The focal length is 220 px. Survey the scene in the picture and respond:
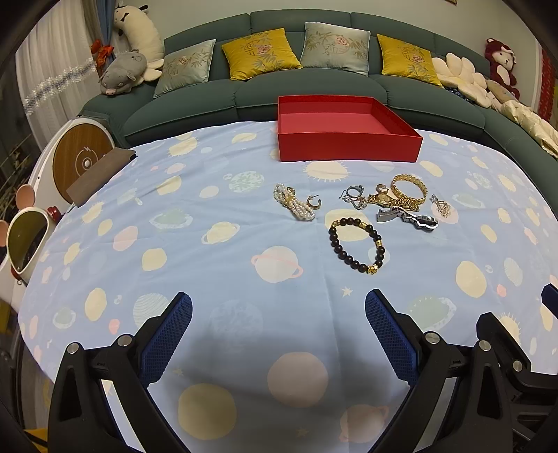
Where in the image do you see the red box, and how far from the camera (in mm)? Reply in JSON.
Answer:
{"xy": [345, 146], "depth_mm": 298}

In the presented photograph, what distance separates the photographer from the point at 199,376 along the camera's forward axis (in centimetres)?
14.2

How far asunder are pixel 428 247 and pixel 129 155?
632 millimetres

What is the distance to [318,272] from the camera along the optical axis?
199 millimetres

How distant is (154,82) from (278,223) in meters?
1.59

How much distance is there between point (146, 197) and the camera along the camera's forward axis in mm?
309

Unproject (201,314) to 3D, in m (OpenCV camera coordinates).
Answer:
(-0.072, 0.074, 0.180)

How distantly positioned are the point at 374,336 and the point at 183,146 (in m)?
0.47

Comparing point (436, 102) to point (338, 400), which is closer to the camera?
point (338, 400)

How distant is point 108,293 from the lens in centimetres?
19.5

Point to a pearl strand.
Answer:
[295, 206]

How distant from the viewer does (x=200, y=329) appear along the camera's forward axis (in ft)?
0.56

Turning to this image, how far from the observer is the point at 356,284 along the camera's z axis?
0.613 ft

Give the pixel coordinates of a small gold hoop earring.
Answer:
(313,203)

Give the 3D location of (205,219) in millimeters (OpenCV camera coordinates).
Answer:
(-93, -18, 259)

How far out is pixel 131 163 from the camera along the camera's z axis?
0.41 metres

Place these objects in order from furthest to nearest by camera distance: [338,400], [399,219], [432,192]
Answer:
[432,192]
[399,219]
[338,400]

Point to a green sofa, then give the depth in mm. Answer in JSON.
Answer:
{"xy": [349, 91], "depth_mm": 777}

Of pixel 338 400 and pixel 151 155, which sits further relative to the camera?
pixel 151 155

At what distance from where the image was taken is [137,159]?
415mm

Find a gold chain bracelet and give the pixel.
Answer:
(410, 188)

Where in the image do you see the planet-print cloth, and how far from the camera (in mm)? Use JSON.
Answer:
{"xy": [209, 174], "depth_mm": 326}

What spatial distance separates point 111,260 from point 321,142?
344mm
